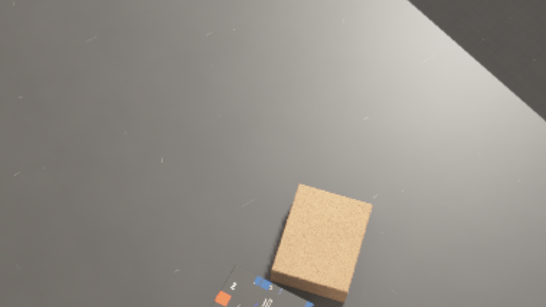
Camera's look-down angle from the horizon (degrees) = 63
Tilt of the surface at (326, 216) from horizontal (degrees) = 0
